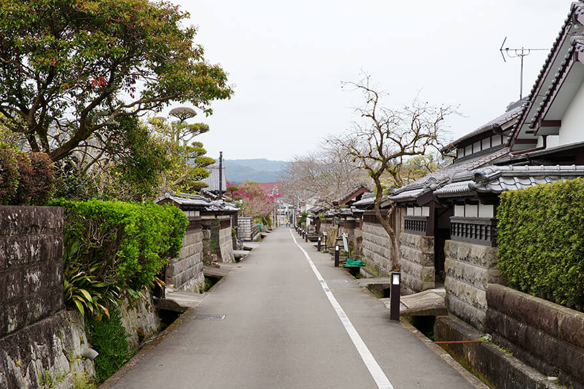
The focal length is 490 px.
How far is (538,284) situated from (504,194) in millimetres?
1887

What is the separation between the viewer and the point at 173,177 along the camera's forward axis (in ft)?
85.0

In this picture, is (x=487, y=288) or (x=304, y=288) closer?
(x=487, y=288)

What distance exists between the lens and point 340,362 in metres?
8.11

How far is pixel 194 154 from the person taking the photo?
144 ft

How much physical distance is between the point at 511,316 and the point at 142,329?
7.56 metres

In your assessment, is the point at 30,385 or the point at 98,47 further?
the point at 98,47

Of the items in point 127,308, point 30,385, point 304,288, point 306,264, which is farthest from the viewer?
point 306,264

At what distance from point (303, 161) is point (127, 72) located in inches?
1835

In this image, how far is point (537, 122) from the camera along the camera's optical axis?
12706 millimetres

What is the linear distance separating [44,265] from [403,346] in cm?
627

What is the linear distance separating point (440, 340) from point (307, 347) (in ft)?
10.6

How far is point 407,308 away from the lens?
11745mm

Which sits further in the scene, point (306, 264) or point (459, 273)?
point (306, 264)

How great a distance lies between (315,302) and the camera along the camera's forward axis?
47.7 ft

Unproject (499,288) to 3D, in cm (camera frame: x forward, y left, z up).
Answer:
(815, -347, -157)

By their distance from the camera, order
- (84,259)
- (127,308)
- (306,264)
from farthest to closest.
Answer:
(306,264) → (127,308) → (84,259)

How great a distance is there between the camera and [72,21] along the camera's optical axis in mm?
10802

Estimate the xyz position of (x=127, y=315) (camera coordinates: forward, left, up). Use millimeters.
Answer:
(10130, 3378, -2493)

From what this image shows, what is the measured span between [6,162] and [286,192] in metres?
60.9

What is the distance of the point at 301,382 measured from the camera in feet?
23.4

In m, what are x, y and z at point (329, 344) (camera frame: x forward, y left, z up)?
(9.36, -0.72, -2.87)

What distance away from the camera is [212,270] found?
21958mm
